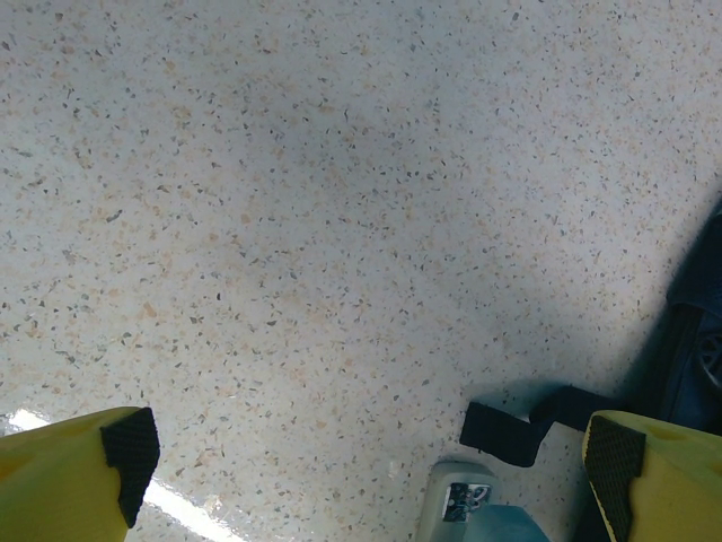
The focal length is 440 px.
* **viewer distance to the point at (111,478):** 8 cm
* **the point at (12,365) distance from the point at (111,478):** 15 cm
* **camera proximity the point at (355,223) vs the point at (587,384):** the point at (355,223)
* **more distant of the point at (96,370) / the point at (615,163):** the point at (615,163)
* **the point at (12,365) z distance from camera:** 19 cm
* **the point at (274,182) camera distance:** 22 cm
* **Euclidean distance the point at (615,163) to the point at (355,223):** 18 cm
* **3D distance between the point at (274,182) and the point at (587,384):** 23 cm
